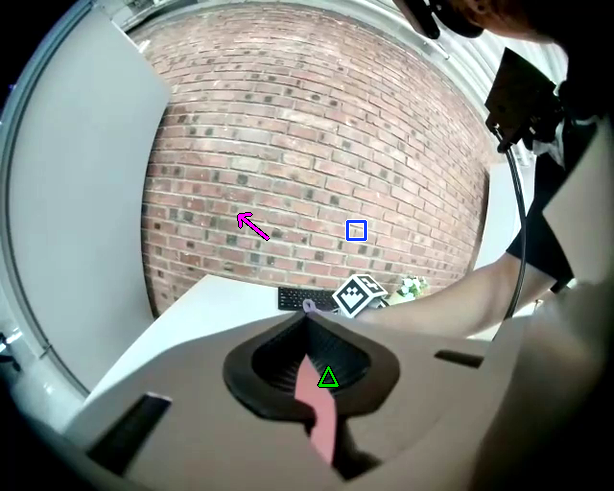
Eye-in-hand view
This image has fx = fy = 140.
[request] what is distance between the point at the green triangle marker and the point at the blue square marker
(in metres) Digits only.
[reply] 0.585
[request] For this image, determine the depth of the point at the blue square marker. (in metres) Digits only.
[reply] 0.605
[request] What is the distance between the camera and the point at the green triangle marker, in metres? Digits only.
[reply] 0.076
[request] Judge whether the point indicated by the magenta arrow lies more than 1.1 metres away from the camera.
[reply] No.
